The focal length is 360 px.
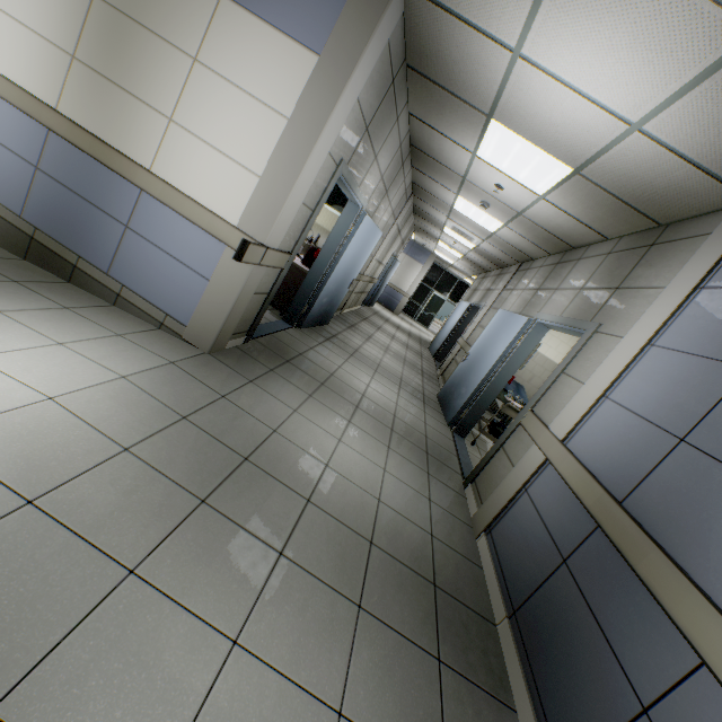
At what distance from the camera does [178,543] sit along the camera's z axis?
1660 millimetres

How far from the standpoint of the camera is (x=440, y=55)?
10.3 feet

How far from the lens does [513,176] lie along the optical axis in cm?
444

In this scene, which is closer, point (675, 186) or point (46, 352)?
point (46, 352)

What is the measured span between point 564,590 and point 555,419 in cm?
145

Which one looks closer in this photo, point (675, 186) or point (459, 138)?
point (675, 186)

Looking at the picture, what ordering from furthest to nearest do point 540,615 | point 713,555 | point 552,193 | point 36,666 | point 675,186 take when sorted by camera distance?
point 552,193 → point 675,186 → point 540,615 → point 713,555 → point 36,666

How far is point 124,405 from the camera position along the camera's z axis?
2.22m

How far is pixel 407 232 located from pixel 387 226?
457cm

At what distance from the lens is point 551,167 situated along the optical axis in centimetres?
374

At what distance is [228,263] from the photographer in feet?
10.5

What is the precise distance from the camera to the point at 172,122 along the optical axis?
3059mm

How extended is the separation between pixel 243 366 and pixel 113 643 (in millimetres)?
2549

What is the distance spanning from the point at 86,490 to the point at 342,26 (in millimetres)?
3452

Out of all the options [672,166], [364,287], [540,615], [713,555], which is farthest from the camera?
[364,287]

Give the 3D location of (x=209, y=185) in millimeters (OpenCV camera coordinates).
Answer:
(-1309, -1513, 3113)

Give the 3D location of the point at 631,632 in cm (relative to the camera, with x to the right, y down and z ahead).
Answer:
(123, 123, 164)

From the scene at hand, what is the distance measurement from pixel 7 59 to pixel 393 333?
31.0 feet

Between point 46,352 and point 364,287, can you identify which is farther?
point 364,287

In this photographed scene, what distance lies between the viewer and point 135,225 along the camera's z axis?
3.28m

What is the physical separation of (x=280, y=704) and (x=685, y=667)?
1.56m

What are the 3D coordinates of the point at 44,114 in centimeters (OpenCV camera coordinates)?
(-277, -216, 316)

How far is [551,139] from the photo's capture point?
10.8 ft
